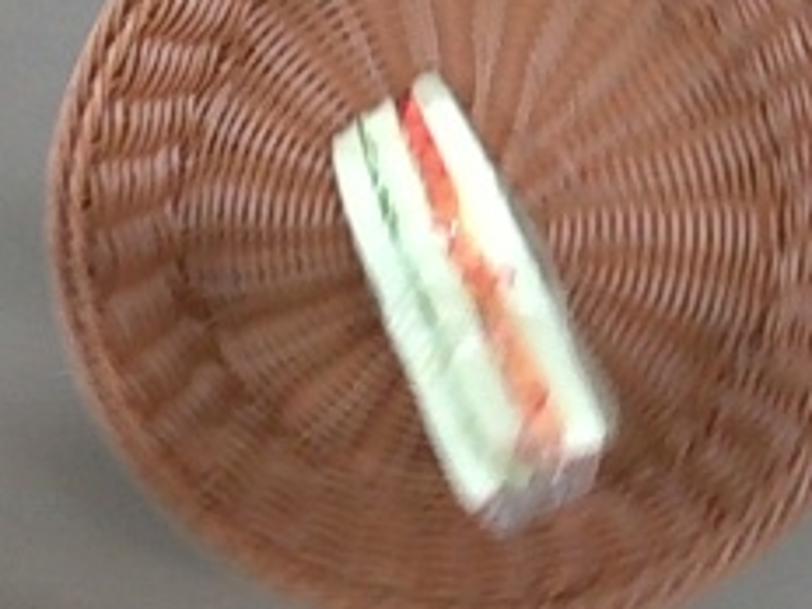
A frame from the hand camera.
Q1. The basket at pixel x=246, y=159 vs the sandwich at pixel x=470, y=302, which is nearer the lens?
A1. Looks like the sandwich.

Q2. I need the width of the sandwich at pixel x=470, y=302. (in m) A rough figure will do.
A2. Close to 0.05 m.

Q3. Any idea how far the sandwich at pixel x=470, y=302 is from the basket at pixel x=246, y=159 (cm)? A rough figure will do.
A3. My estimate is 12 cm.

